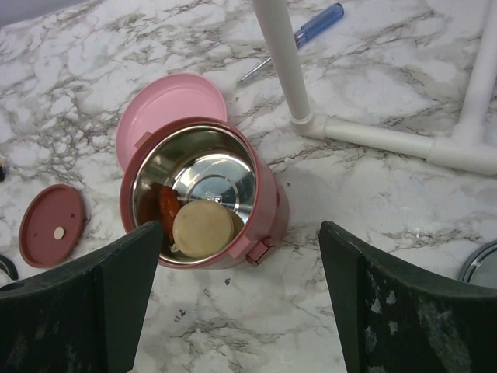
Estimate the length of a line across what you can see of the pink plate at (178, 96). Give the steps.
Real size ≈ 18.9 cm
Edge pixels: (116, 136), (217, 87)
Apparent size = √((217 − 116)² + (136 − 87)²) = 112 px
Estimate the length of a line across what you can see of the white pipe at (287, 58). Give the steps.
Real size ≈ 2.4 cm
Edge pixels: (273, 63), (297, 55)
Apparent size = √((297 − 273)² + (63 − 55)²) = 25 px
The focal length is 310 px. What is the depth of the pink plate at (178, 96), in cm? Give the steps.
Distance = focal length × real size / apparent size = 310 × 18.9 / 112 = 52.3 cm
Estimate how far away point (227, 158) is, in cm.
33.7
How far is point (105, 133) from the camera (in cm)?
55.2
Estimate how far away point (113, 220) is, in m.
0.498
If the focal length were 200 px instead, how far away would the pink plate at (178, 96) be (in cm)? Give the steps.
Distance = focal length × real size / apparent size = 200 × 18.9 / 112 = 33.7 cm
